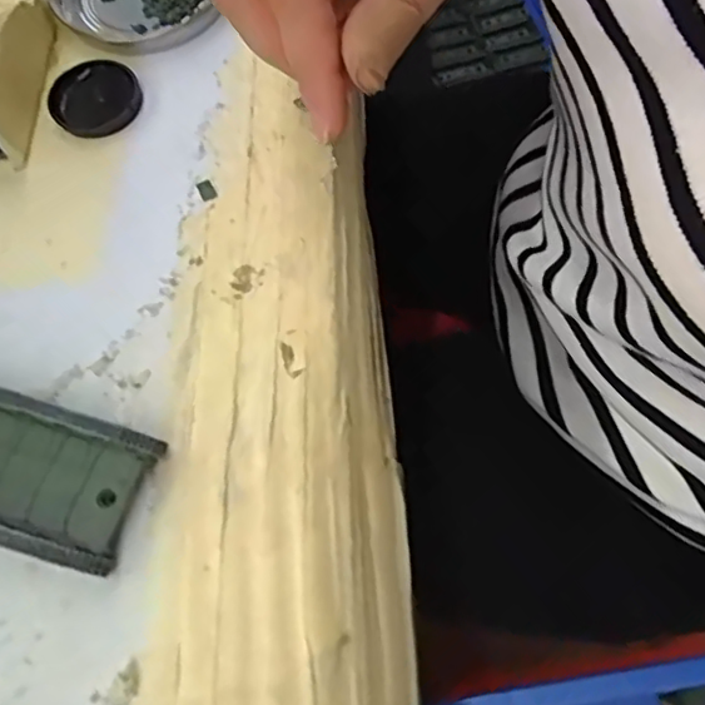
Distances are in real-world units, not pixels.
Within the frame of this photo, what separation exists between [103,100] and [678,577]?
506 millimetres

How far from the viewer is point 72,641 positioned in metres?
0.238

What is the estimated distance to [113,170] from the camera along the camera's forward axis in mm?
295

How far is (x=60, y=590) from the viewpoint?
0.793ft

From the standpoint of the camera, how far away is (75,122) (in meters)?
0.300

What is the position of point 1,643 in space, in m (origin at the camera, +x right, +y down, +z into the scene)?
(-0.105, 0.087, 0.241)

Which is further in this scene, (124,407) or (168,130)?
(168,130)

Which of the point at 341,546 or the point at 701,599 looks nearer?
the point at 341,546

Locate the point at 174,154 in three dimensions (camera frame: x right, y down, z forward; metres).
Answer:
(-0.071, -0.081, 0.291)

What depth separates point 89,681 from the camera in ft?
0.768

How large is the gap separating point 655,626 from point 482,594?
5.16 inches

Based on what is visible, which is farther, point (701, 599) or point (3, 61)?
point (701, 599)

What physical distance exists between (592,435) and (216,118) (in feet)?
0.749

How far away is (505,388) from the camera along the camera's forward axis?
578 millimetres

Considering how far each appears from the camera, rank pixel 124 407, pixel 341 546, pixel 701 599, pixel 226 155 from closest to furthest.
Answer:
1. pixel 341 546
2. pixel 124 407
3. pixel 226 155
4. pixel 701 599

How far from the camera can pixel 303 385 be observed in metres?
0.250

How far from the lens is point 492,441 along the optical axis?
57.8cm

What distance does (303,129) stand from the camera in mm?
288

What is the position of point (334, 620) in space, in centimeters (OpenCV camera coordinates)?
(-0.4, 8.0, 22.5)

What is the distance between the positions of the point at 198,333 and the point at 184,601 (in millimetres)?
89

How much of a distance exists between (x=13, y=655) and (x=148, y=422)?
0.077m

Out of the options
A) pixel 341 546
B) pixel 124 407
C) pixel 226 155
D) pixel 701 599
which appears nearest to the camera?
pixel 341 546

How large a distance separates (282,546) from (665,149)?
16.3 centimetres
